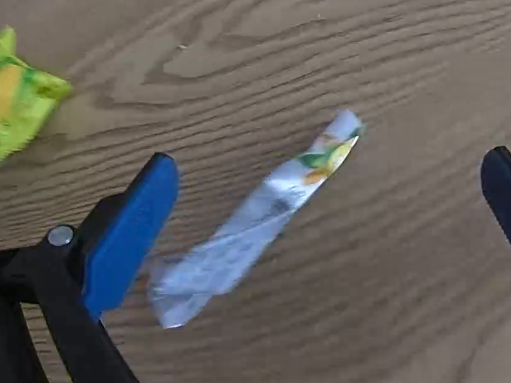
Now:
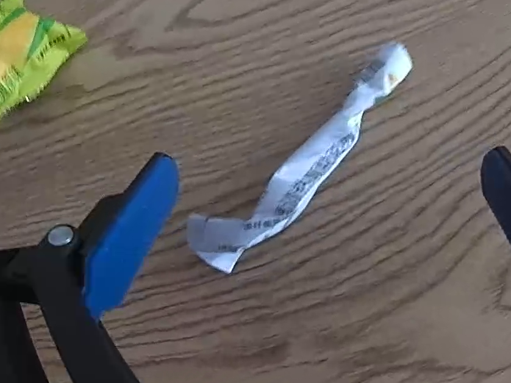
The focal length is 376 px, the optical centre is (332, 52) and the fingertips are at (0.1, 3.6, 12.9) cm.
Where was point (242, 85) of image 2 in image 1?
[213, 152]
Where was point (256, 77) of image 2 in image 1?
[227, 145]
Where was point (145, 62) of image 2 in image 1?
[123, 117]
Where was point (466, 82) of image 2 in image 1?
[456, 165]
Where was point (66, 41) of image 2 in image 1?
[50, 91]
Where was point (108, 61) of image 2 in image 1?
[90, 113]
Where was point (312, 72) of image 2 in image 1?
[285, 145]
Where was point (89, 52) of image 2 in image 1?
[73, 100]
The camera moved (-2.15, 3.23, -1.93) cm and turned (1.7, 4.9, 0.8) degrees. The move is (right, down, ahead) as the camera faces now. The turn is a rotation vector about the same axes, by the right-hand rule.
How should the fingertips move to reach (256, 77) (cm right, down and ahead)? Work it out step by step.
Same point in image 1: (227, 145)
Lens distortion: small
Corrected for the turn = (227, 145) rotated by (-1.7, -4.9, -0.8) degrees = (192, 161)
Shift in y = 161 − 77 = 84 px
Pixels from centre = 161 − 52 = 109 px
Depth = (focal length × move down − pixels from centre × move ahead) ÷ shift = (376 × 3.23 − 109 × (-1.93)) ÷ 84 = (1214.48 − (-210.37)) ÷ 84 = 1424.85 ÷ 84 = 17.0 cm
Right of the camera = (x − centre x) × depth ÷ focal length = (256 − 332) × 17.0 ÷ 376 = -3.4 cm
Down from the camera = (y − centre y) × depth ÷ focal length = (77 − 52) × 17.0 ÷ 376 = 1.1 cm
Offset = (right, down, depth) − fingertips = (-3.4, 1.1, 17.0) − (0.1, 3.6, 12.9) = (-3.5, -2.5, 4.1) cm
If I closed now, would that point be between the fingertips? no
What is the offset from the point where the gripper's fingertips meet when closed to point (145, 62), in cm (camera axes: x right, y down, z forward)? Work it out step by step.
Same point in image 1: (123, 117)
Lens distortion: too large to triangulate
Estimated depth ≈ 16.9 cm
Right of the camera ≈ -9.2 cm
Down from the camera ≈ 0.5 cm
Offset = (right, down, depth) − fingertips = (-9.2, 0.5, 16.9) − (0.1, 3.6, 12.9) = (-9.3, -3.1, 4.0) cm
If I closed now, would that point be between the fingertips? no
